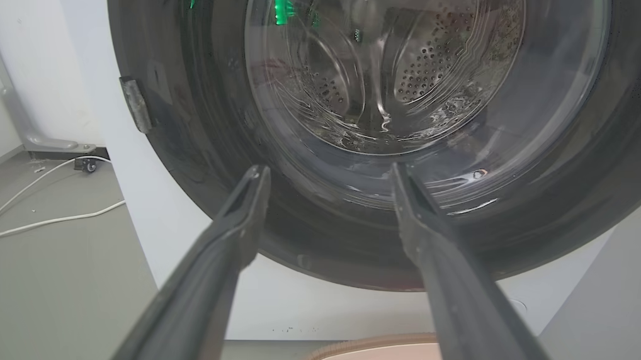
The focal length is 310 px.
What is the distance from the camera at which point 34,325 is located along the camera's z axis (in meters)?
0.582

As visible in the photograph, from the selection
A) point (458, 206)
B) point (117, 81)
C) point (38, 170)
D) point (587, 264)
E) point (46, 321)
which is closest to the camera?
point (117, 81)

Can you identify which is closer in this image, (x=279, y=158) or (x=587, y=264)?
(x=279, y=158)

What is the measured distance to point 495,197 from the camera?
32.6cm

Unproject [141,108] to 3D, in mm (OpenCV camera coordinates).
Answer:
(-149, -60, 259)

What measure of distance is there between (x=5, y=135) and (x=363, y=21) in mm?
1167

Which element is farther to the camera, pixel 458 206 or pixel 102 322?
pixel 102 322

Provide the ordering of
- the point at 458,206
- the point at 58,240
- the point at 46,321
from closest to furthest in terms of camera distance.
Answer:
the point at 458,206
the point at 46,321
the point at 58,240

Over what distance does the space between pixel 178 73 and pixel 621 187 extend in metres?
0.421

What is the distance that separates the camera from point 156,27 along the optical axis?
23.1 centimetres

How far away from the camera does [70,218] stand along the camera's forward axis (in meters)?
0.816

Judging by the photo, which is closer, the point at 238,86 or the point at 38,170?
the point at 238,86

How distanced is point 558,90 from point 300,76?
0.259 m

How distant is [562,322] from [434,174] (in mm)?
482

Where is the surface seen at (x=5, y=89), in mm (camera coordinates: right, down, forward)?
(-922, -265, 887)

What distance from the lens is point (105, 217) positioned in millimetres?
822

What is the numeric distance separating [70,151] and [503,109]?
1173mm

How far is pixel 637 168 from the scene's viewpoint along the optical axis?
0.266 m

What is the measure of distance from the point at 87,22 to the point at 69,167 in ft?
3.173

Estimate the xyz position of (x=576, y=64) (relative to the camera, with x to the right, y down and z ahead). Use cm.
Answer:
(23.8, -10.7, 26.2)

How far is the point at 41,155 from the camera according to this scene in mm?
1010

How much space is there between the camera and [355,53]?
30.9 centimetres

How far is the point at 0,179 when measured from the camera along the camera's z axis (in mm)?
943
